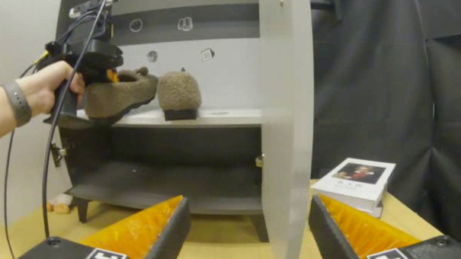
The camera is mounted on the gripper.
Input: Measure the width of the placed shoe from the image. Answer in cm. Round it. Reply in plain English.
Output: In reality, the placed shoe is 7 cm wide.
